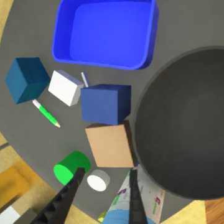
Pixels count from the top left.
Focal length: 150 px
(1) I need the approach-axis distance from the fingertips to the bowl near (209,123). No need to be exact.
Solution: 6 centimetres
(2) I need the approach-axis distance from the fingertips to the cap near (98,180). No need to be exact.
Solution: 9 centimetres
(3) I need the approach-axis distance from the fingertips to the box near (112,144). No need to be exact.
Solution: 8 centimetres
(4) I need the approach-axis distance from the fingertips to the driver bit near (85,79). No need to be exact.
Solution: 10 centimetres
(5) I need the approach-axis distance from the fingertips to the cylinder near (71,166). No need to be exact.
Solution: 8 centimetres
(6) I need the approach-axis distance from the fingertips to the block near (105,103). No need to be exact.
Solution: 5 centimetres
